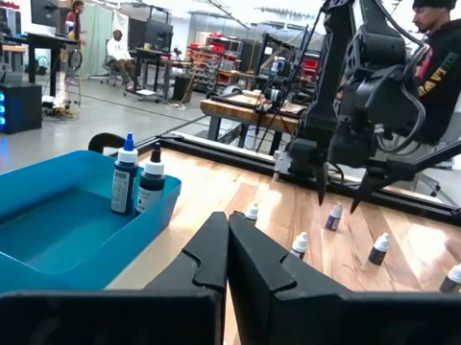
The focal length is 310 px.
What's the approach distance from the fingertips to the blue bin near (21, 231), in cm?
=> Around 24.2 centimetres to go.
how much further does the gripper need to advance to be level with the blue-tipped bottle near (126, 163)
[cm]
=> Roughly 31.6 centimetres ahead of the tips.
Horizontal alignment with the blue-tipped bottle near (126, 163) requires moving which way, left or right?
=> From what I can see, left.
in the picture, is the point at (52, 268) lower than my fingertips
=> Yes.
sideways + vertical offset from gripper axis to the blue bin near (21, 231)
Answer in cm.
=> To line the gripper up with the blue bin near (21, 231) in its own frame, it should move 23.7 centimetres left and 14.3 centimetres down.
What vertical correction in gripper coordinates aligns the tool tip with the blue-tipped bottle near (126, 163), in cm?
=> For the arm to point straight at the blue-tipped bottle near (126, 163), its up/down shift in the gripper's own frame is 7.7 centimetres down.
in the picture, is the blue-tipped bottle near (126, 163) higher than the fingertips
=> Yes.
